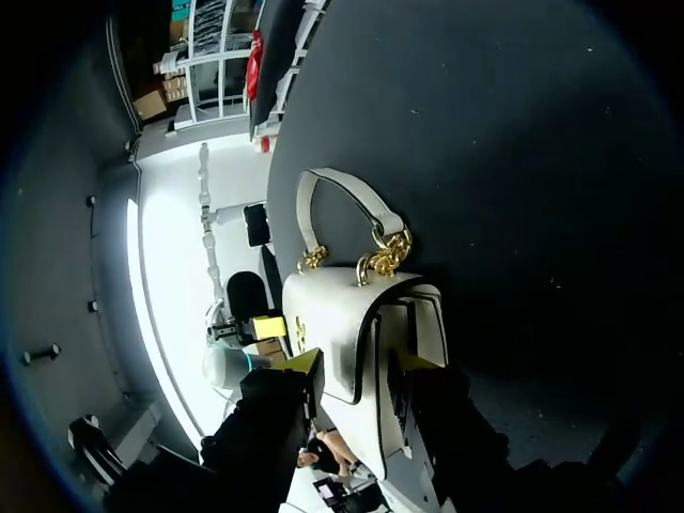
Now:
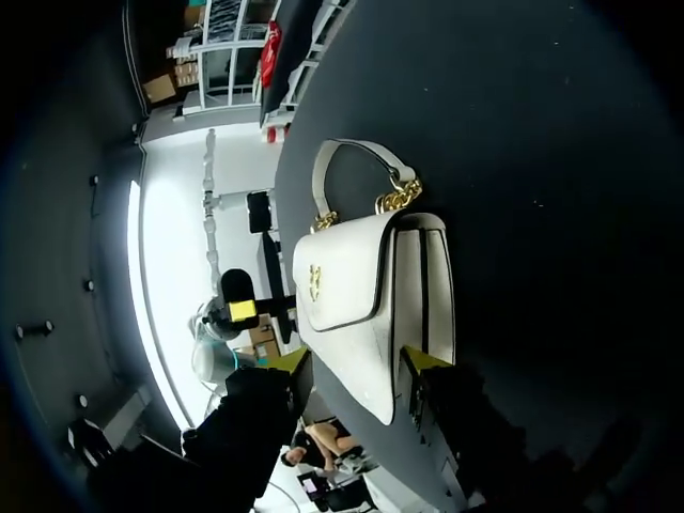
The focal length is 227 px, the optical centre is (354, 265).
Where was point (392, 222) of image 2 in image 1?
[374, 303]
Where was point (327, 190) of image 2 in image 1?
[314, 221]
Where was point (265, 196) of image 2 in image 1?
[262, 208]
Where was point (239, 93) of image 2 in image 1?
[230, 104]
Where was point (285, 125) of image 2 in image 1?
[277, 136]
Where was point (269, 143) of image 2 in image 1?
[263, 153]
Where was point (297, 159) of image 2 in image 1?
[285, 181]
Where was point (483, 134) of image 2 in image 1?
[486, 180]
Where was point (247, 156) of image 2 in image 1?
[242, 168]
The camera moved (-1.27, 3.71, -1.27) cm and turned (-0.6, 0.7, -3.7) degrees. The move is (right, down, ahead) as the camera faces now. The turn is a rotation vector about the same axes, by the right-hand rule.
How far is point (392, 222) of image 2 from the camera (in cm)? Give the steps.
Same point in image 1: (374, 303)
Lens distortion: small
With the camera's turn undone = (374, 303) rotated by (0.6, -0.7, 3.7) degrees = (369, 302)
Disparity in y = 302 − 222 = 80 px
Pixels from centre = 302 − 265 = 37 px
Depth = (focal length × move down − pixels from centre × move ahead) ÷ disparity = (227 × 3.71 − 37 × (-1.27)) ÷ 80 = (842.17 − (-46.99)) ÷ 80 = 889.16 ÷ 80 = 11.1 cm
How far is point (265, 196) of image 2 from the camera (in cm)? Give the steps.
Same point in image 1: (262, 208)
Lens distortion: too large to triangulate
Depth ≈ 160.9 cm
